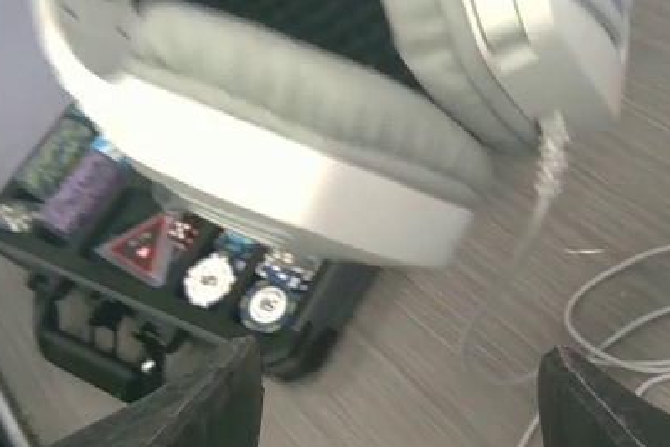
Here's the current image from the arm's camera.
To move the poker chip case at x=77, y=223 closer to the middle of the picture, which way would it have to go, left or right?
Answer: right
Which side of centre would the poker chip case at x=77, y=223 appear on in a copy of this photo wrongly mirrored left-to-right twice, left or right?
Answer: left
